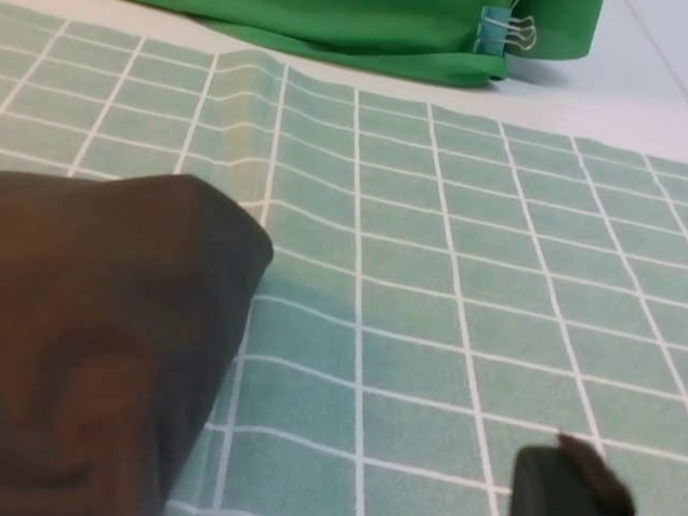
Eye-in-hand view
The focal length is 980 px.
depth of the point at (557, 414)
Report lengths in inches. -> The camera is 16in from the point at (557, 414).
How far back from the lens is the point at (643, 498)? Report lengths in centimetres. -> Roughly 38cm from the viewpoint.
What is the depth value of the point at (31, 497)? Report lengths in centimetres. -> Looks like 26cm.
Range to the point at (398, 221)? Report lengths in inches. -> About 20in.
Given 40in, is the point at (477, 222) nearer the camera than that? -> yep
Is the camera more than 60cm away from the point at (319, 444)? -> nope
